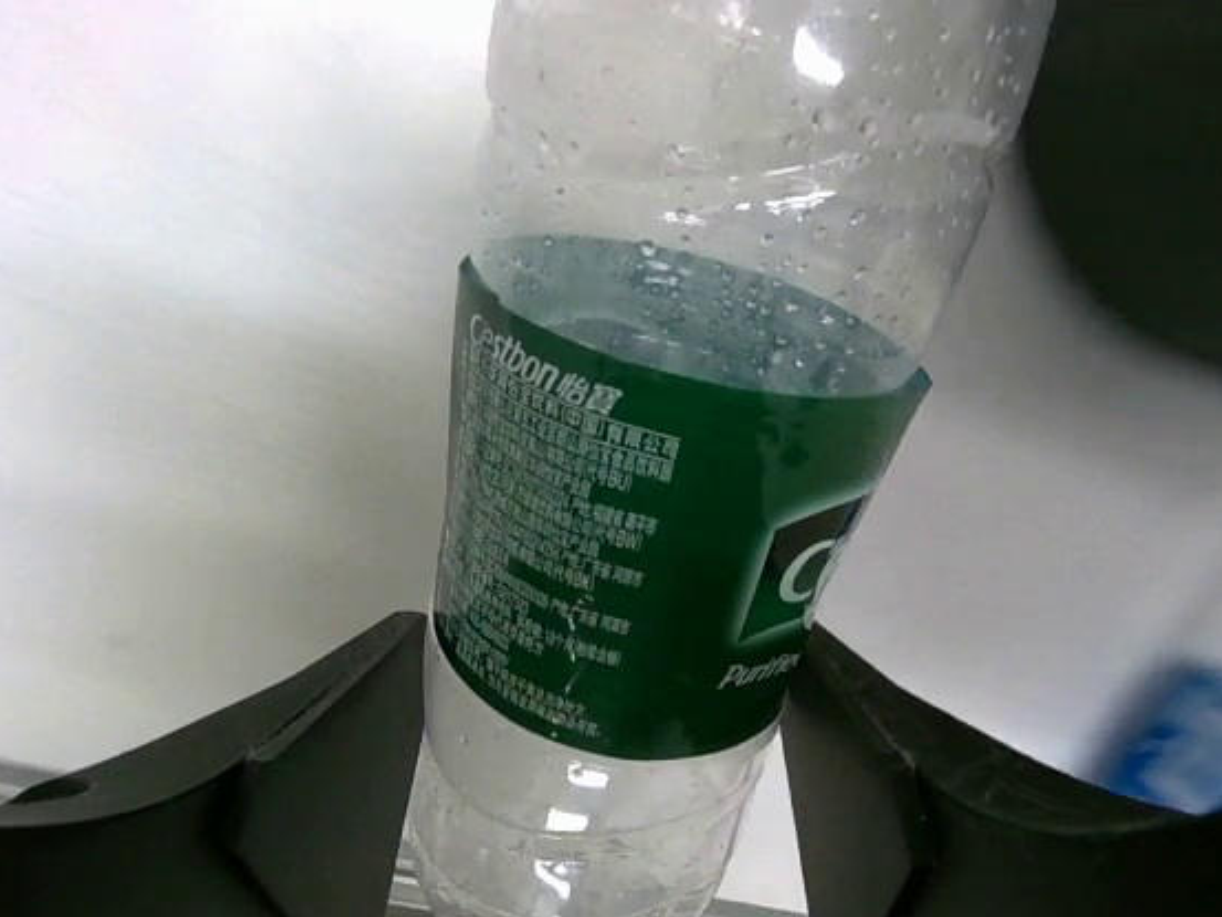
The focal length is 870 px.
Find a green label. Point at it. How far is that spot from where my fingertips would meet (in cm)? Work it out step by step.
Where the fingertips would meet: pixel (601, 636), depth ≈ 14.9 cm
Green label: pixel (646, 524), depth ≈ 10.0 cm
Ahead = object depth − fingertip depth = 10.0 − 14.9 = -4.9 cm
Right of the fingertips ≈ 0.7 cm
Down from the fingertips ≈ -1.8 cm
Straight-line distance = √(ahead² + right² + down²) = √((-4.9)² + 0.7² + (-1.8)²) = 5.3 cm
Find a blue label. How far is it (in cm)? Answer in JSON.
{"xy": [1216, 739], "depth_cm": 26.4}
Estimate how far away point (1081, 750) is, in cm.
30.0
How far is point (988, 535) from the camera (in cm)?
26.2
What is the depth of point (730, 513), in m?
0.099
